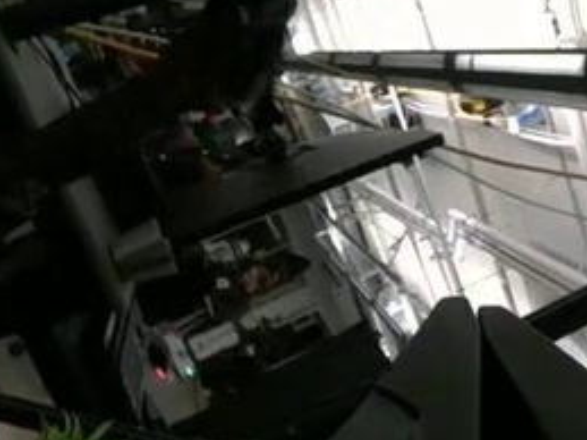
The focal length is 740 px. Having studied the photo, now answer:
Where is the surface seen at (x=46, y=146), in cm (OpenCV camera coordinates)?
(-20.8, -6.4, 67.2)

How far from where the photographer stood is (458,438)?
2.57 inches

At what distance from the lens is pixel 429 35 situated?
444.1cm

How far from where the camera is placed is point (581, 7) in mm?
3124

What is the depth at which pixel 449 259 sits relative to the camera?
200.49 inches

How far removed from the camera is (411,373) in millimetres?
79

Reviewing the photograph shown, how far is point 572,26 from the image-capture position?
3.19 meters

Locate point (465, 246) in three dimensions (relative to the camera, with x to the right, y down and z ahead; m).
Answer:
(1.204, 0.183, 5.009)

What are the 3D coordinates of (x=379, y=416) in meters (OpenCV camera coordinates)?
(0.008, 0.019, 0.070)

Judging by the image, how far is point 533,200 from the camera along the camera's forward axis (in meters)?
4.04

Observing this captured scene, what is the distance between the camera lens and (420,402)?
72mm

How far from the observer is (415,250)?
5.36 metres
